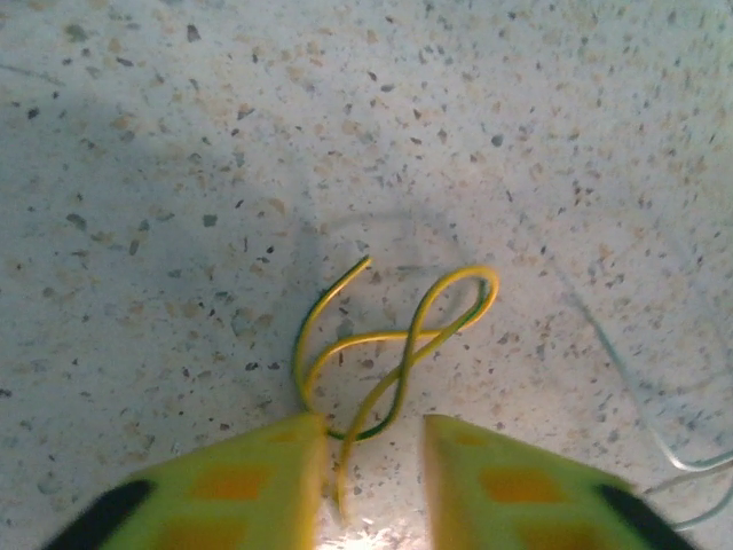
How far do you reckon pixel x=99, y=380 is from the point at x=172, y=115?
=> Approximately 0.057 meters.
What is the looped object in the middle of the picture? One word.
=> Wire
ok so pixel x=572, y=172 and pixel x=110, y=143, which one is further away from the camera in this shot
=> Pixel x=572, y=172 is deeper.
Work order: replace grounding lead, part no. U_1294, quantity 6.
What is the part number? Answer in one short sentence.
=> The part number is U_1294.
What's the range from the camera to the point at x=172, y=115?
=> 0.094 meters.
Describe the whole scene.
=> A looped yellow and green wire lies on a pale, speckled surface. Two blurry yellow-green gripper fingers with orange patches reach in from the bottom edge. A pale wire or cord is partly visible at the lower right.
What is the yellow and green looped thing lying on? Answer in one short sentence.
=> It is lying on a pale speckled surface.
